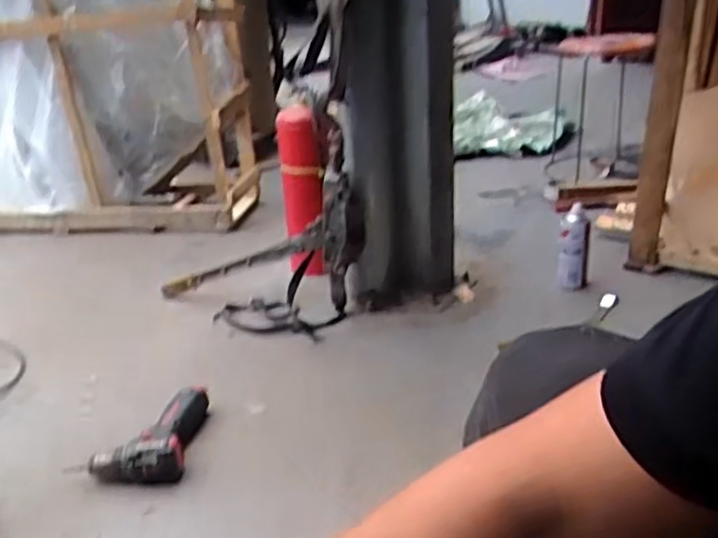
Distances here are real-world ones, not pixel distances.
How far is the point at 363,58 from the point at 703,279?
93.5cm

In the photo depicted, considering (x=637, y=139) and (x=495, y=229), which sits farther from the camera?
(x=637, y=139)

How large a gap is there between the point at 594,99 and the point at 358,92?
60.56 inches

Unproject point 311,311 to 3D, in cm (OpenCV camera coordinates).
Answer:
(-10.2, 9.0, 152.7)

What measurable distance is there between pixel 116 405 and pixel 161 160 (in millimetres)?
1033

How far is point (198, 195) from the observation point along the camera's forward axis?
227.3 cm

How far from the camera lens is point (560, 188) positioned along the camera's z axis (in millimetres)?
2156

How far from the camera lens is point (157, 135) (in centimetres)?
200.6

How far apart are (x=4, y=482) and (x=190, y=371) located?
35.7 centimetres

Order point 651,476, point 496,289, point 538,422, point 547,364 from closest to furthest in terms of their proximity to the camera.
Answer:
point 651,476, point 538,422, point 547,364, point 496,289

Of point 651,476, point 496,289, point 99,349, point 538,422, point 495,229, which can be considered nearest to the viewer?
point 651,476

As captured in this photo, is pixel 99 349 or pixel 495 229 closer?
pixel 99 349

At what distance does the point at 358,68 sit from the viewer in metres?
1.320

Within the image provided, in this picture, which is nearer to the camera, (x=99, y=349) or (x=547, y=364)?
(x=547, y=364)

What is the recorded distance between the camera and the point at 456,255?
1730 millimetres

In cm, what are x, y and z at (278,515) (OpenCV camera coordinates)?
(-11.6, 35.5, 103.0)

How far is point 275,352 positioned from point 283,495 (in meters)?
0.375

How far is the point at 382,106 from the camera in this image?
54.77 inches

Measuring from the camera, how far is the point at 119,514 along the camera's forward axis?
3.379 ft

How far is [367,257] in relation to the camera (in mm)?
1510

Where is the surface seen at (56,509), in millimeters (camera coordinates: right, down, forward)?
(-440, 349, 1043)

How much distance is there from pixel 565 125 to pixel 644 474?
2.577 meters

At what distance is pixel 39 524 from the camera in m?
1.022
